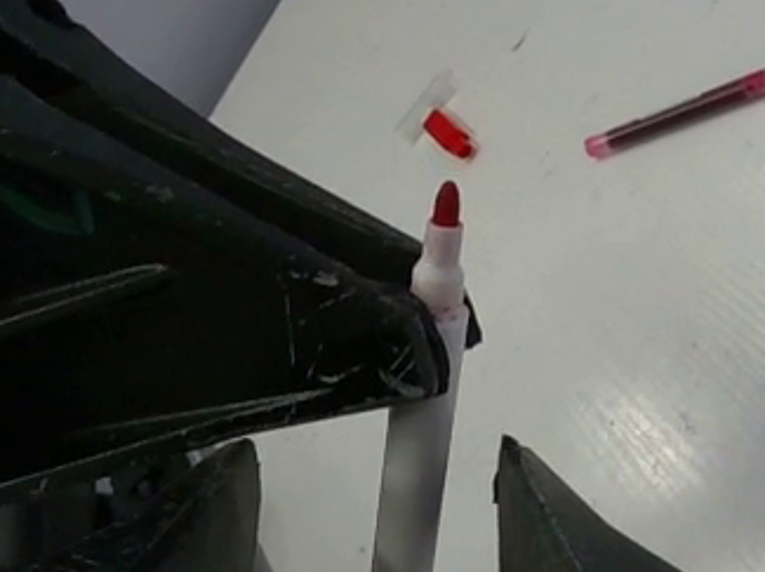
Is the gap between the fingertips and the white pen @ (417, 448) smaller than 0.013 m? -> no
